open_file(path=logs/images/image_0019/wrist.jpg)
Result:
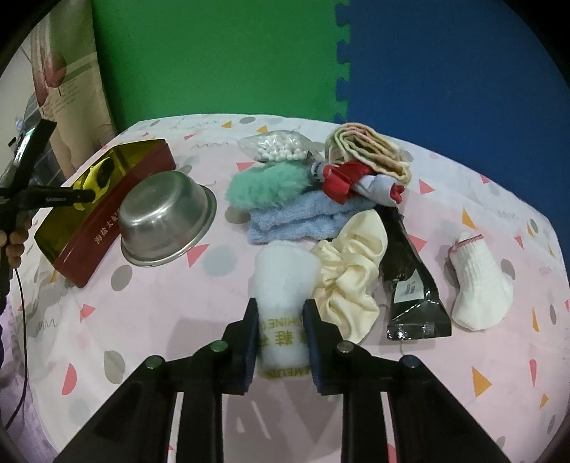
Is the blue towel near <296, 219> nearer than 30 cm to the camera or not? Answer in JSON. {"estimate": true}
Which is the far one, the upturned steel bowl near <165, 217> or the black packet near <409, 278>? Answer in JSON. {"estimate": "upturned steel bowl"}
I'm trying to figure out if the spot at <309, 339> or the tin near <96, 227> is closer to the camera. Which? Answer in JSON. {"estimate": "spot at <309, 339>"}
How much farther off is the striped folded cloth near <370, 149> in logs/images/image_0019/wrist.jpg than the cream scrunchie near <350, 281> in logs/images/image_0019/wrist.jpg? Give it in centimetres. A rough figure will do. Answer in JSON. {"estimate_cm": 3}
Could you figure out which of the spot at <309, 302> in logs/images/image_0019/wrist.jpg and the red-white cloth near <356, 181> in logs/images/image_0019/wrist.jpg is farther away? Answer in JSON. {"estimate": "red-white cloth near <356, 181> in logs/images/image_0019/wrist.jpg"}
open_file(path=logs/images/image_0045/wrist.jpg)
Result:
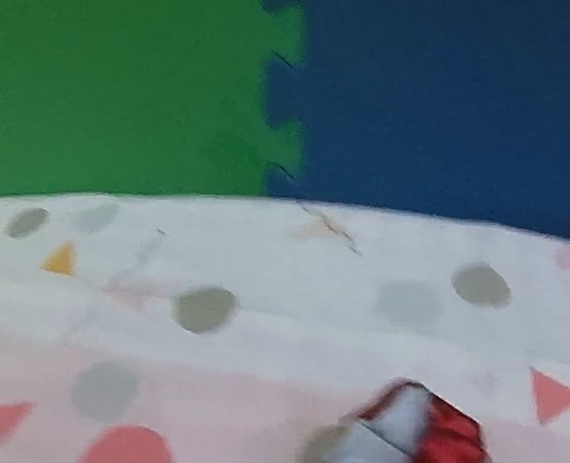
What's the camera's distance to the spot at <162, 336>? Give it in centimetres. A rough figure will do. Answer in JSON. {"estimate_cm": 23}
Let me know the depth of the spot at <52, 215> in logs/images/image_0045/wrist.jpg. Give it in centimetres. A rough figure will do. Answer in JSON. {"estimate_cm": 34}
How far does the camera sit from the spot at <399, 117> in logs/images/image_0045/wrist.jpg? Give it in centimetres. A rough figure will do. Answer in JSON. {"estimate_cm": 29}
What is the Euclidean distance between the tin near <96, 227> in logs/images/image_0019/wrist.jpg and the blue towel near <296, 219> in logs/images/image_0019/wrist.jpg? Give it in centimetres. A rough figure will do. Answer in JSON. {"estimate_cm": 23}
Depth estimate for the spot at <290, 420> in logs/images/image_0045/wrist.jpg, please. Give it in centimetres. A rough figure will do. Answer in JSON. {"estimate_cm": 19}
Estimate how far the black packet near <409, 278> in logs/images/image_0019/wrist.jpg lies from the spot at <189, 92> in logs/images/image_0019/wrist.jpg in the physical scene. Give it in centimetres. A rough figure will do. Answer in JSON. {"estimate_cm": 58}
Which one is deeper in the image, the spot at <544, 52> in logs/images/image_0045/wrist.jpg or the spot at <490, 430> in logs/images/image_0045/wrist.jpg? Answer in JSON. {"estimate": "spot at <544, 52> in logs/images/image_0045/wrist.jpg"}
